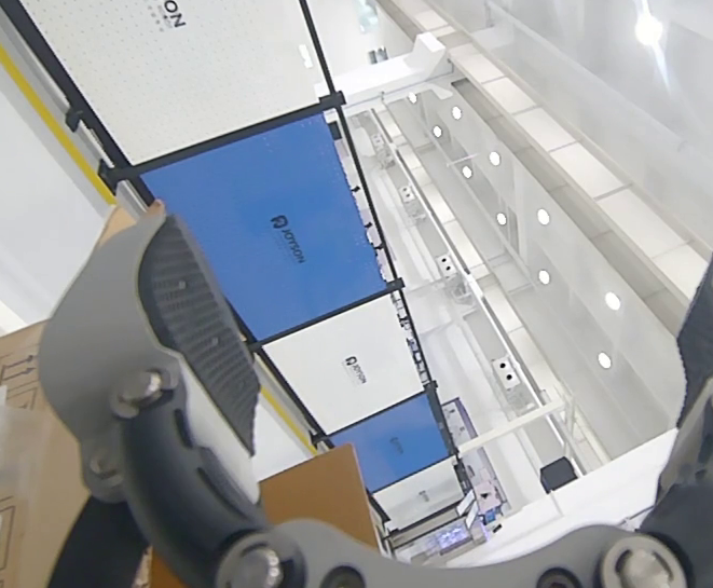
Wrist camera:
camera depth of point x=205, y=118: 2.57m.
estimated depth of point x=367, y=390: 4.43m.
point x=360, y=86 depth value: 7.37m.
